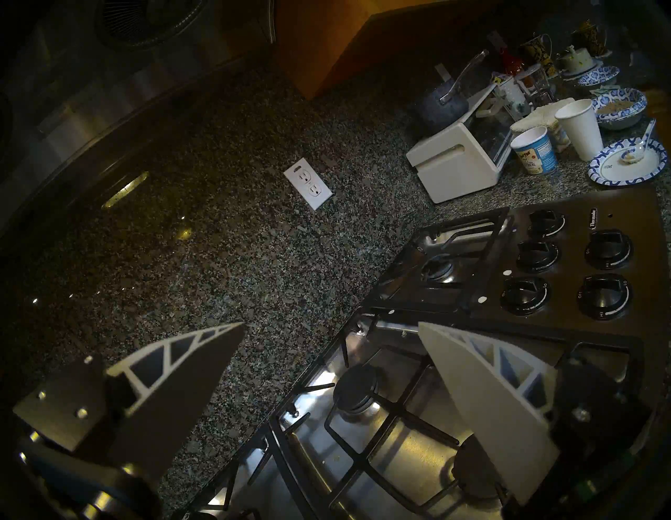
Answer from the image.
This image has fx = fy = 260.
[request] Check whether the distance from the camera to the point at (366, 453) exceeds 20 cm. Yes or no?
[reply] Yes.
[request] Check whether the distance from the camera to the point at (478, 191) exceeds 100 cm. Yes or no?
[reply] No.
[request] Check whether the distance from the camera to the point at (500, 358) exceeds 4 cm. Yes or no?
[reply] Yes.
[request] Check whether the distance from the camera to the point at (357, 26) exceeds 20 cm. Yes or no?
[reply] Yes.
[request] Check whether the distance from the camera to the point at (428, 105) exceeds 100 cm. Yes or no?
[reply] No.
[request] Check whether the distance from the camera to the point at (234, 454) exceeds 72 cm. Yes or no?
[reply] No.
